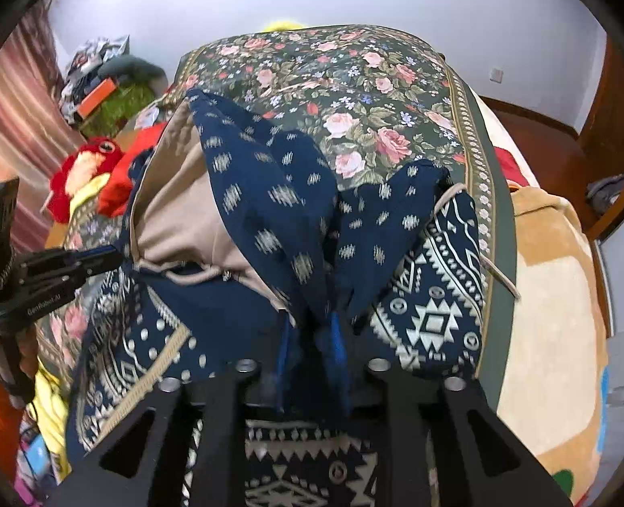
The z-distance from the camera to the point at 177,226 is 19.9 cm.
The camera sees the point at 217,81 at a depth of 45.1 cm.
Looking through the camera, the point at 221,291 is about 19.0 cm away.
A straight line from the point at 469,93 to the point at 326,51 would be 33.1 cm long.
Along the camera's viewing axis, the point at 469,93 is 35.8 cm out.
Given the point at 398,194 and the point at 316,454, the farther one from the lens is the point at 398,194.
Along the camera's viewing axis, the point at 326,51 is 43.7 cm out.
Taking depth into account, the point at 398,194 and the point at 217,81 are 53.6 cm apart.
